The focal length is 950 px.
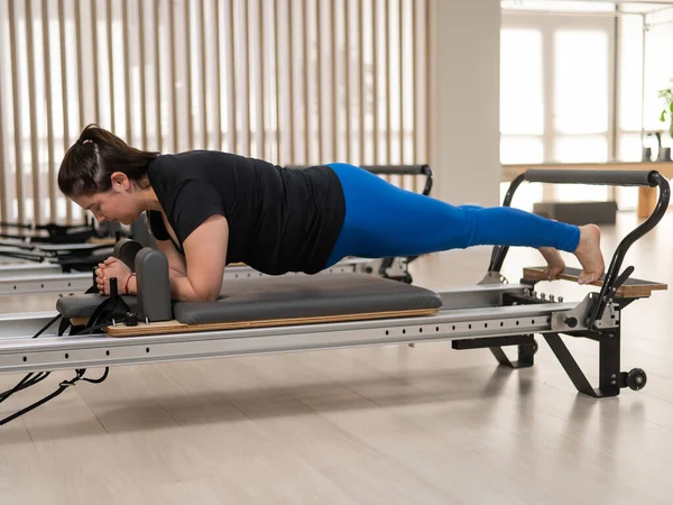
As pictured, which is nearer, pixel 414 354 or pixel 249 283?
pixel 249 283

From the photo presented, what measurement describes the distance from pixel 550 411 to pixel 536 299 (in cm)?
39

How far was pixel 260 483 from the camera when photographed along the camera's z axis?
6.16 feet

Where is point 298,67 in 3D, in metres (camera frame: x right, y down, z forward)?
(-0.25, -1.24, 6.43)

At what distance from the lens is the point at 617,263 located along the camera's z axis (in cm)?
241

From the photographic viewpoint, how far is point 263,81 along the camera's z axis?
6.38m

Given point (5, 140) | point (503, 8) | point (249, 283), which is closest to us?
point (249, 283)

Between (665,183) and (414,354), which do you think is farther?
(414,354)

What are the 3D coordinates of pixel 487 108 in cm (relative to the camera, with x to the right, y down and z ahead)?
(105, -101, 667)

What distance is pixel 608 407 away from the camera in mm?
2414

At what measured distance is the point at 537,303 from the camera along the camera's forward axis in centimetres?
266

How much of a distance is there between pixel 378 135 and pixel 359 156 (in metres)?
0.20

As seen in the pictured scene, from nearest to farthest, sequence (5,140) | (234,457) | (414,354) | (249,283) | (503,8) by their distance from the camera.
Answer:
(234,457) → (249,283) → (414,354) → (5,140) → (503,8)

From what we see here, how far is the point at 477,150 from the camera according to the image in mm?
6691

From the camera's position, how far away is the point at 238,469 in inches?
77.1

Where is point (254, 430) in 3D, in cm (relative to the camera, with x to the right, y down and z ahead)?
(-19, 42, 225)

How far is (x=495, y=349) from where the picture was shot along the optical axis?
297 centimetres

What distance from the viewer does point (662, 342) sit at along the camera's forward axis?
323cm

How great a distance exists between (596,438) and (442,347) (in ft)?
3.61

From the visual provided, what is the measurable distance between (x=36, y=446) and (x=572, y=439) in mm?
1209

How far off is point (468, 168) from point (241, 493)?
5.10 metres

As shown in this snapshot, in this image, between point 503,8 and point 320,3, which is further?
point 503,8

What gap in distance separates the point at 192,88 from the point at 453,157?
1.86 metres
